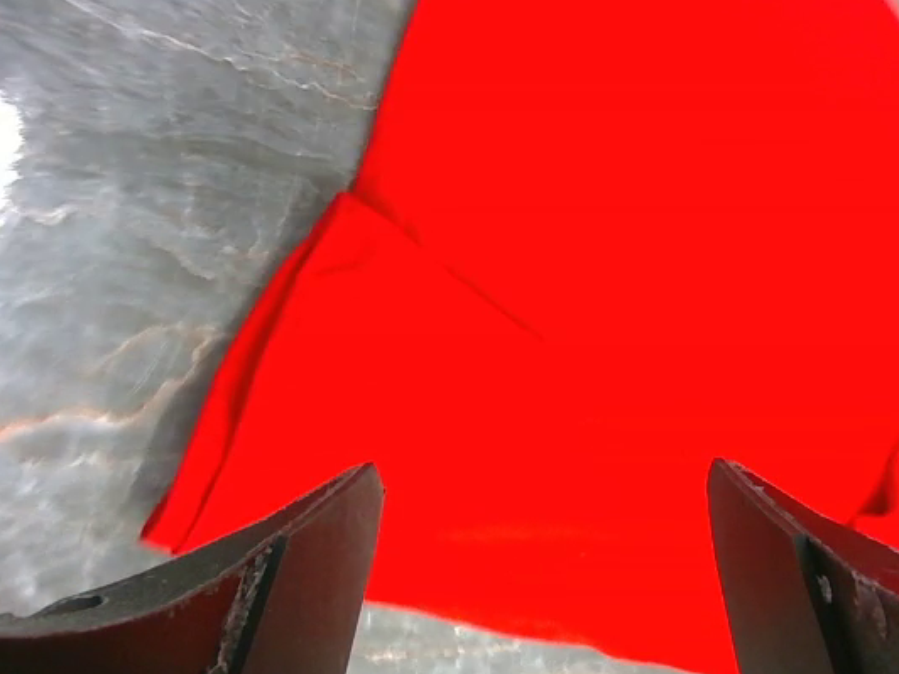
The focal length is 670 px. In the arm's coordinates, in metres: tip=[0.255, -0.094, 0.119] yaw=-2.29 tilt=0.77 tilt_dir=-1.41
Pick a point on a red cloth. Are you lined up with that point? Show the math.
Red cloth: pixel (646, 239)
Spot straight below the gripper: (383, 371)
Error right in the image ≈ 0.119 m
Error up in the image ≈ 0.042 m
Image right, in the arm's axes = (cos(yaw), sin(yaw)) = (cos(-2.29), sin(-2.29)) = (-0.659, -0.752)
Image up, in the arm's axes = (-sin(yaw), cos(yaw)) = (0.752, -0.659)
Move = error right × image right + error up × image up = 0.119 × (-0.659, -0.752) + 0.042 × (0.752, -0.659) = (-0.047, -0.117) m
New position = tip + move = (0.255, -0.094) + (-0.047, -0.117) = (0.208, -0.211) m
Length of the move = √((-0.047)² + (-0.117)²) = 0.126 m
Lined up (within 0.02 m)? 0.126 ≥ 0.02, so no
